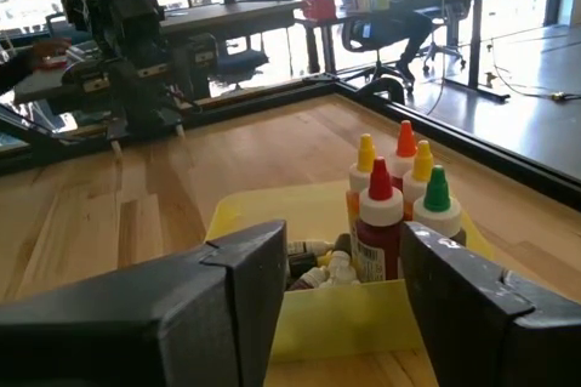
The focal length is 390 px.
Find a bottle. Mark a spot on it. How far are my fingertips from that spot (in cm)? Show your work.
Where the fingertips would meet: pixel (350, 237), depth ≈ 10.9 cm
Bottle: pixel (381, 200), depth ≈ 24.3 cm
Ahead = object depth - fingertip depth = 24.3 - 10.9 = 13.4 cm
Right of the fingertips ≈ 3.2 cm
Down from the fingertips ≈ 0.0 cm
Distance = sqrt(ahead^2 + right^2 + down^2) = sqrt(13.4^2 + 3.2^2 + 0.0^2) = 13.8 cm
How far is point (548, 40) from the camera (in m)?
4.321
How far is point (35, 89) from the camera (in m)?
0.869
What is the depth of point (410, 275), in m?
0.097
